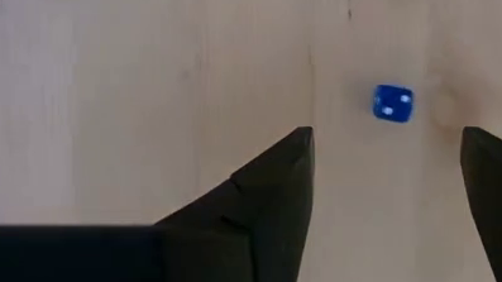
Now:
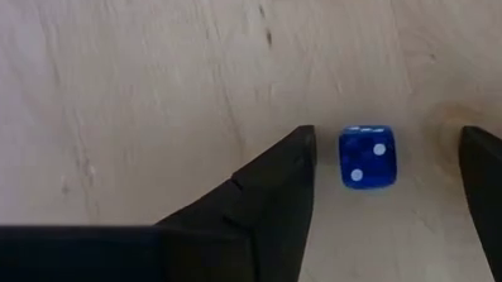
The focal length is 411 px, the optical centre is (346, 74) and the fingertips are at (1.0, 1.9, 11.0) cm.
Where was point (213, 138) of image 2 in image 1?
[295, 69]
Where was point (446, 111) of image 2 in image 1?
[443, 90]
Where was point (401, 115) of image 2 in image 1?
[416, 85]
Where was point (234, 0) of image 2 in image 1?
out of view
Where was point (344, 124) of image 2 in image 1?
[380, 82]
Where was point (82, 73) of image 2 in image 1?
[222, 6]
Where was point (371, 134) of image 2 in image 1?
[399, 88]
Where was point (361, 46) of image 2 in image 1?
[404, 37]
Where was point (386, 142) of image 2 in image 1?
[409, 95]
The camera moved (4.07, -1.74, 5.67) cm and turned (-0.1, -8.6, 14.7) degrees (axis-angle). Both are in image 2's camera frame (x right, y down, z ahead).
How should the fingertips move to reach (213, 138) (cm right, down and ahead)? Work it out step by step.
In image 1: (295, 69)
Lens distortion: small
Without the rotation = (295, 69) rotated by (0.1, 8.6, -14.7) degrees = (357, 73)
Parallax in x = 357 - 213 = 144 px
Pixels from centre = 357 - 346 = 11 px
Depth = (focal length · move right - pixels from centre · move ahead) / parallax = (411 · 4.07 - 11 · 5.67) / 144 = (1672.77 - 62.37) / 144 = 1610.4 / 144 = 11.2 cm
Right of the camera = (x - centre x) · depth / focal length = (213 - 346) · 11.2 / 411 = -3.6 cm
Down from the camera = (y - centre y) · depth / focal length = (138 - 74) · 11.2 / 411 = 1.7 cm
From the fingertips = (right, down, depth) - fingertips = (-3.6, 1.7, 11.2) - (1.0, 1.9, 11.0) = (-4.6, -0.2, 0.2) cm
Between the fingers? maybe
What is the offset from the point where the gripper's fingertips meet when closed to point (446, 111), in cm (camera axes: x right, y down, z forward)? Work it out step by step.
In image 1: (443, 90)
Lens distortion: small
Without the rotation = (443, 90) rotated by (0.1, 8.6, -14.7) degrees = (511, 56)
Parallax in x = 511 - 446 = 65 px
Pixels from centre = 511 - 346 = 165 px
Depth = (focal length · move right - pixels from centre · move ahead) / parallax = (411 · 4.07 - 165 · 5.67) / 65 = (1672.77 - 935.55) / 65 = 737.22 / 65 = 11.3 cm
Right of the camera = (x - centre x) · depth / focal length = (446 - 346) · 11.3 / 411 = 2.7 cm
Down from the camera = (y - centre y) · depth / focal length = (111 - 74) · 11.3 / 411 = 1.0 cm
From the fingertips = (right, down, depth) - fingertips = (2.7, 1.0, 11.3) - (1.0, 1.9, 11.0) = (1.7, -0.9, 0.3) cm
Between the fingers? maybe
